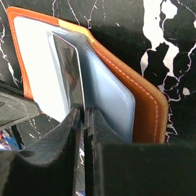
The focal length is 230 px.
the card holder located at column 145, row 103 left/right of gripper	right
